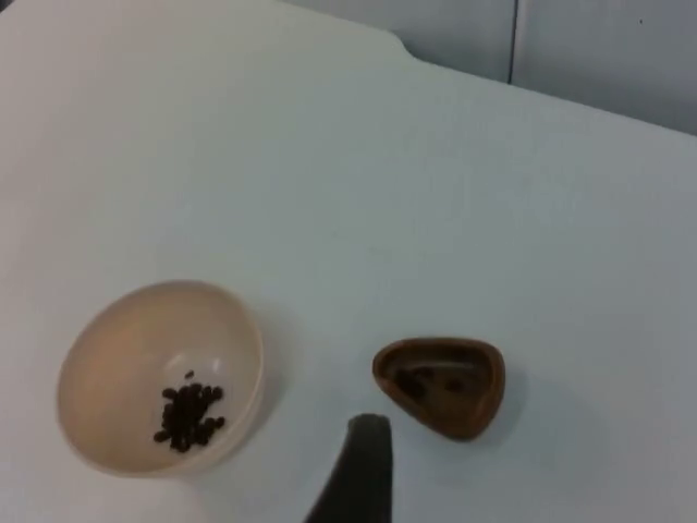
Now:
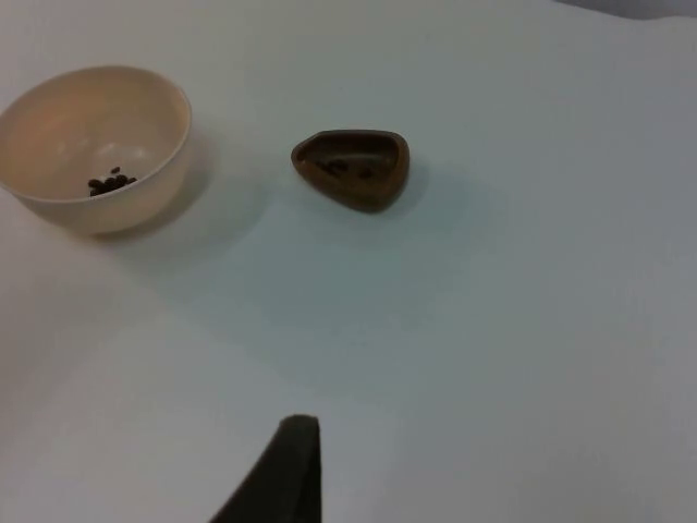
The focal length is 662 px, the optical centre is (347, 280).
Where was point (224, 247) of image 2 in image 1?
[305, 483]
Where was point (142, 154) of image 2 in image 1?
[215, 352]
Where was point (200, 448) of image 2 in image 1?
out of view
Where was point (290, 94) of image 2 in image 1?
[367, 266]
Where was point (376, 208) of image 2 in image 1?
[468, 435]
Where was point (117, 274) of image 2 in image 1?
[196, 515]
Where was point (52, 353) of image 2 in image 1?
out of view
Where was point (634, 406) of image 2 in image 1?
out of view
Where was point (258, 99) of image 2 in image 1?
[333, 274]
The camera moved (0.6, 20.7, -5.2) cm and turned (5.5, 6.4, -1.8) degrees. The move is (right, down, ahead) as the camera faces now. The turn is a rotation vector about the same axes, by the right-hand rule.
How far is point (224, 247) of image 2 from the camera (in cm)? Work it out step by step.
In image 1: (305, 483)
Lens distortion: small
With the camera's turn undone = (305, 483) rotated by (-5.5, -6.4, 1.8) degrees = (219, 556)
Disparity in y = 556 - 247 = 309 px
Pixels from centre = 556 - 280 = 276 px
Depth = (focal length * move down - pixels from centre * move ahead) / disparity = (662 * 20.7 - 276 * (-5.2)) / 309 = (13703.4 - (-1435.2)) / 309 = 15138.6 / 309 = 49.0 cm
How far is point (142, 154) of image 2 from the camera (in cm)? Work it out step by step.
In image 1: (215, 352)
Lens distortion: small
With the camera's turn undone = (215, 352) rotated by (-5.5, -6.4, 1.8) degrees = (130, 415)
Disparity in y = 415 - 154 = 261 px
Pixels from centre = 415 - 280 = 135 px
Depth = (focal length * move down - pixels from centre * move ahead) / disparity = (662 * 20.7 - 135 * (-5.2)) / 261 = (13703.4 - (-702)) / 261 = 14405.4 / 261 = 55.2 cm
